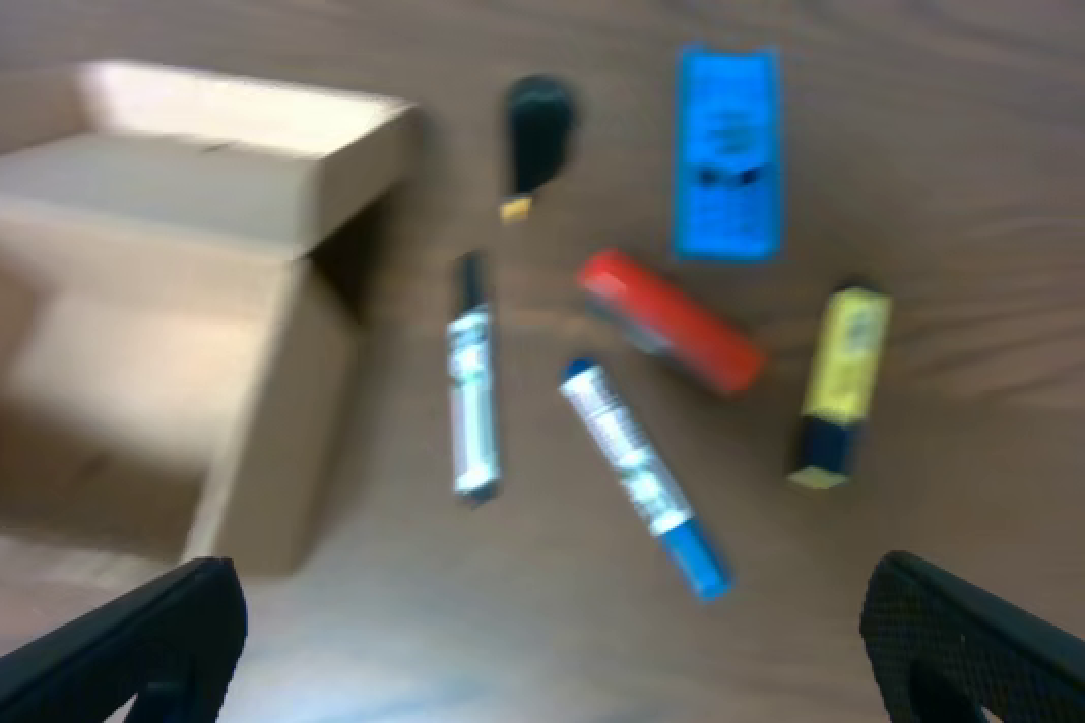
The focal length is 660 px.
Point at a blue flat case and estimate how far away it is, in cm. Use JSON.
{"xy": [730, 126], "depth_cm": 38.4}
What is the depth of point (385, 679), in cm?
32.2
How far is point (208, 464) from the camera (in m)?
0.35
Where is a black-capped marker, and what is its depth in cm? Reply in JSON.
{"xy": [474, 397], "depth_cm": 34.9}
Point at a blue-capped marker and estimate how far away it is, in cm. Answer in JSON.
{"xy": [639, 472], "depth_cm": 33.8}
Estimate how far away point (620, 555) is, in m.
0.34
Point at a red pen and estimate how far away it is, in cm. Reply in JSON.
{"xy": [669, 321], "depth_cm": 34.0}
